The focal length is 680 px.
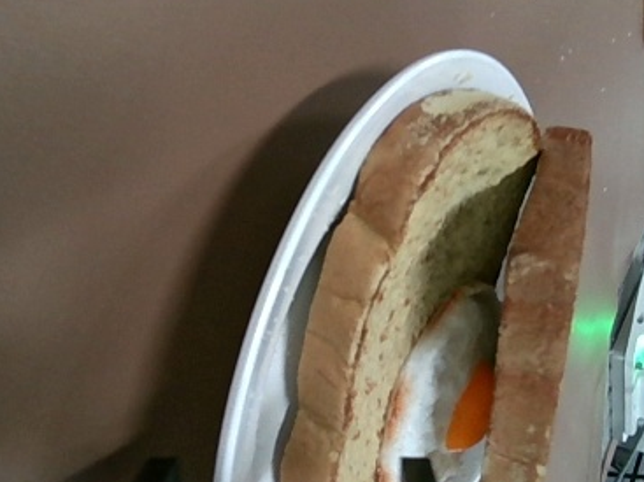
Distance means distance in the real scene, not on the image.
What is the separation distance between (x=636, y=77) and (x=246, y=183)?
538 mm

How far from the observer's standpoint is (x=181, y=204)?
0.545 feet

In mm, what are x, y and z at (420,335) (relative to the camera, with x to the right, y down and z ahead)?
(33, 31, 226)

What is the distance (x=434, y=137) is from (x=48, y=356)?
11.4cm

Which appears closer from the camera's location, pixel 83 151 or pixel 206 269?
pixel 83 151

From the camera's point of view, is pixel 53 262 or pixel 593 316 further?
pixel 593 316

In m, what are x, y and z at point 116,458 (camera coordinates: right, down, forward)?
(-0.049, 0.051, 0.161)

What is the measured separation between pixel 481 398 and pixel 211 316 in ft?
0.365

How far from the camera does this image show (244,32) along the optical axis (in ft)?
0.575

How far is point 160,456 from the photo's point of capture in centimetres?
17.3

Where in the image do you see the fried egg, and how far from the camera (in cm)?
(467, 405), 24.1 cm

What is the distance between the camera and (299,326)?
0.201 metres

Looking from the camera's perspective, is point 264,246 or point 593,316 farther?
point 593,316

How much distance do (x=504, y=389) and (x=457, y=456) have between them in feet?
0.195

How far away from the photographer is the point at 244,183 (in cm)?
18.4

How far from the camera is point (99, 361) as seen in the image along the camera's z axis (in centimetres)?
15.3

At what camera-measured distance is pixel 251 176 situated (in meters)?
0.186

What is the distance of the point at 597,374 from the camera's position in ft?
2.223
